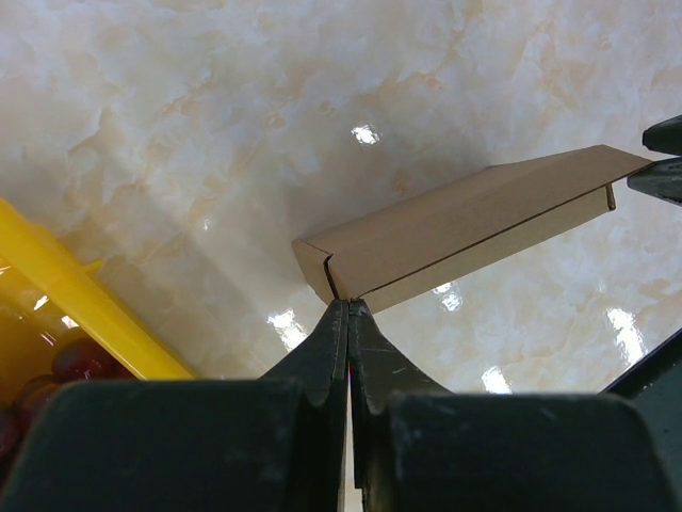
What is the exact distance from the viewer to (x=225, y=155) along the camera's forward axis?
21.5 cm

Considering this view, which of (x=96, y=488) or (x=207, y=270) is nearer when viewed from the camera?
(x=96, y=488)

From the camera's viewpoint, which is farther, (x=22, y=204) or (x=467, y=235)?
(x=22, y=204)

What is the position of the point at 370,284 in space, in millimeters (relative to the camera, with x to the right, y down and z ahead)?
(8, 9, 141)

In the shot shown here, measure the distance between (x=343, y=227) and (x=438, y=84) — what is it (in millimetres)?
101

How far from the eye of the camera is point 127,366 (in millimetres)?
156

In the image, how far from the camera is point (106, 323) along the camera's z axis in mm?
153

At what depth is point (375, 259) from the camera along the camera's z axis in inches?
5.93

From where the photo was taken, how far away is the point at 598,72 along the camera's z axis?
0.266 meters

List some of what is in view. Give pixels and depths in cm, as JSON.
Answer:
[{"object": "box", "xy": [469, 219], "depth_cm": 15.7}]

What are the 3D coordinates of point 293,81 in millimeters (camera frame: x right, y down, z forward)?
(-28, -92, 219)

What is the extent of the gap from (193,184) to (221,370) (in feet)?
0.333

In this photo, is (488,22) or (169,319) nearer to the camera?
(169,319)

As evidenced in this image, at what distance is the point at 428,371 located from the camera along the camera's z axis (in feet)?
0.859

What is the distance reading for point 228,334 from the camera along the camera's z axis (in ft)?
0.744

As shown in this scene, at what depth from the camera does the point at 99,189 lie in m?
0.202

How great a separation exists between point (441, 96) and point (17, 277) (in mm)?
239

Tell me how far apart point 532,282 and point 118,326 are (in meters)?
0.240
